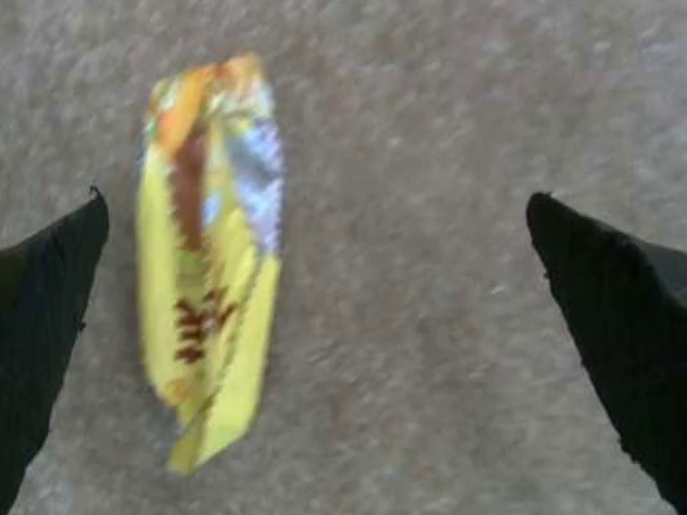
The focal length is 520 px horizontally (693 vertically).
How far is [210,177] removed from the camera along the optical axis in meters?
0.153

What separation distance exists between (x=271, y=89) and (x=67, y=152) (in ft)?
0.267

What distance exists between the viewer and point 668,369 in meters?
0.091

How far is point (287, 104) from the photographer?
18.5cm

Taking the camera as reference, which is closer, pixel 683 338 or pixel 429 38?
pixel 683 338

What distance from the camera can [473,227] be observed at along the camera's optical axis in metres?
0.180

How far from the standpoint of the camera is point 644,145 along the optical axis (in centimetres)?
17.7

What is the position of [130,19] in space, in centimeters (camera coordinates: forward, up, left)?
(18.9, 6.9, 8.3)

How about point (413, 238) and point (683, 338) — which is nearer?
point (683, 338)

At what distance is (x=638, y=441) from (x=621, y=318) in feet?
0.052

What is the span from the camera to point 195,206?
15.5 centimetres

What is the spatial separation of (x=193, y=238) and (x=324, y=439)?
67 mm

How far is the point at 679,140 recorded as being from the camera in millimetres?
178

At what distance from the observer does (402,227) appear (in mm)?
181

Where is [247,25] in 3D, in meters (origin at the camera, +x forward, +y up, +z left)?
(0.187, 0.065, 0.036)

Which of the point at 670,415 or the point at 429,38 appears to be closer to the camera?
the point at 670,415

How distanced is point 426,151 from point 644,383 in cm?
9.9

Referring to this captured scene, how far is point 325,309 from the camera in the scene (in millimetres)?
180

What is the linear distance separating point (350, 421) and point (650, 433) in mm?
97

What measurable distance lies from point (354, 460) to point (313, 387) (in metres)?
0.022

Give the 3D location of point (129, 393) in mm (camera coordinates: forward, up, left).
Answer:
(183, -37, 78)
